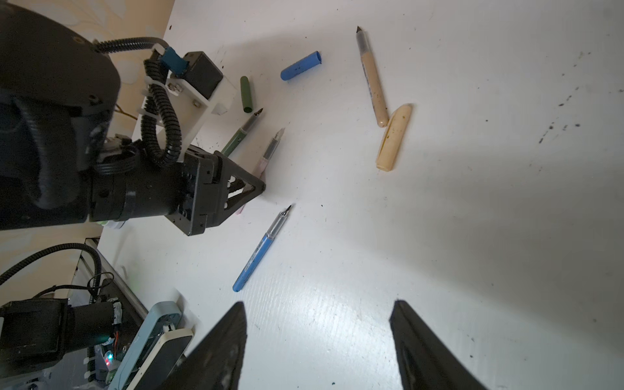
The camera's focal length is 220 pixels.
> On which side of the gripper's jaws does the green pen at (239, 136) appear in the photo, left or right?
Left
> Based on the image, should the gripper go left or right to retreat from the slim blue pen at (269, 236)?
Right
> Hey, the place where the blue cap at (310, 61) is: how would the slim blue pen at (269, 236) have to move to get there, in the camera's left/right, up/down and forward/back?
Right by 4.7 centimetres; up by 19.9 centimetres; forward by 1.7 centimetres
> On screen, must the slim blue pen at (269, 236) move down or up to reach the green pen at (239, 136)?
Up
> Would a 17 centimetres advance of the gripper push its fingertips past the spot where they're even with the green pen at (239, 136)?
No
